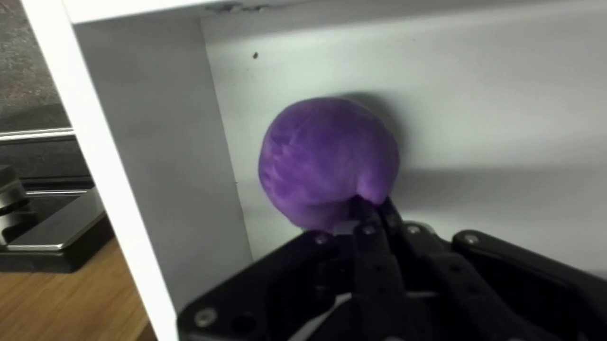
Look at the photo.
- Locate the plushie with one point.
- [326, 151]
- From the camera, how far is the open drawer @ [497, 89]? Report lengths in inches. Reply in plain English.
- It's about 7.2 inches away.
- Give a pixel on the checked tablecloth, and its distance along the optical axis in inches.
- No checked tablecloth in view, so I can't say.
